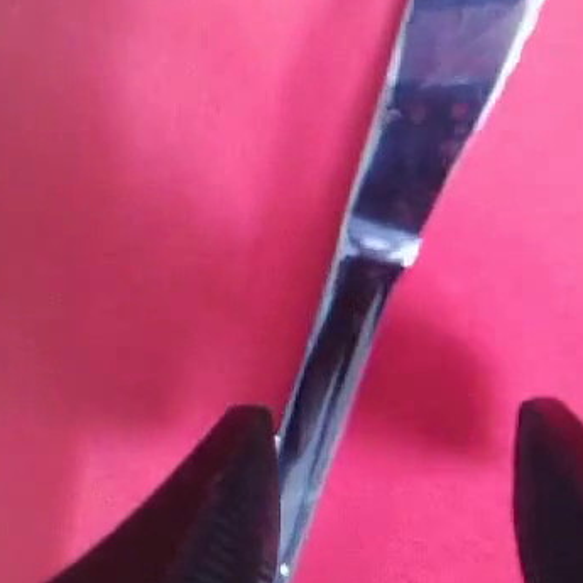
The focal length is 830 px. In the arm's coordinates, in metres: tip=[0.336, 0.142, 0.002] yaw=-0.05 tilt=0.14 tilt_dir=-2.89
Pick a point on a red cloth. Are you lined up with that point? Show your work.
Red cloth: pixel (114, 63)
Going straight down, the gripper lands at: (402, 420)
Offset right in the picture: about -0.045 m
Offset up in the picture: about 0.053 m
Picture right, in the arm's axes = (cos(yaw), sin(yaw)) = (cos(-0.05), sin(-0.05)) = (0.999, -0.050)
Picture up, in the arm's axes = (-sin(yaw), cos(yaw)) = (0.050, 0.999)
Move = offset right * picture right + offset up * picture up = -0.045 * (0.999, -0.050) + 0.053 * (0.050, 0.999) = (-0.042, 0.055) m
New position = tip + move = (0.336, 0.142) + (-0.042, 0.055) = (0.294, 0.197) m
Length of the move = sqrt((-0.042)^2 + 0.055^2) = 0.069 m
Lined up (within 0.02 m)? 0.069 >= 0.02, so no
